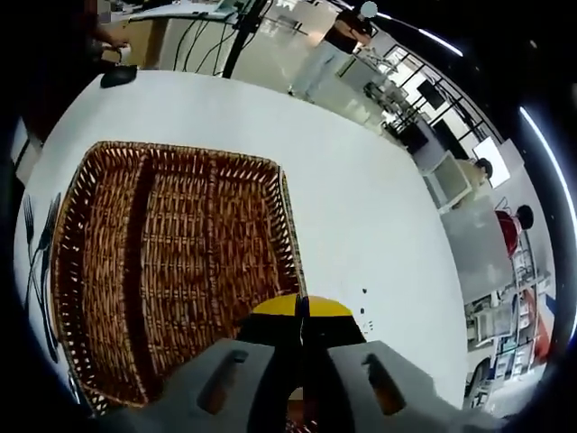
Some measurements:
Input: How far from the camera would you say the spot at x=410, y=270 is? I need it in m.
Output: Maybe 0.361 meters.
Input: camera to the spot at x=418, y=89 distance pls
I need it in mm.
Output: Roughly 2688 millimeters from the viewpoint.
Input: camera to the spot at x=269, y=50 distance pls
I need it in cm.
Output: Estimated at 285.0 centimeters.
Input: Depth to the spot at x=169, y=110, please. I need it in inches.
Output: Depth: 9.3 inches.
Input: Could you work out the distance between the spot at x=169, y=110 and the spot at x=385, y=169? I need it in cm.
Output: About 55.5 centimeters, straight-line.
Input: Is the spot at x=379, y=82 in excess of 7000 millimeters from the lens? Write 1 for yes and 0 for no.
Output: 0
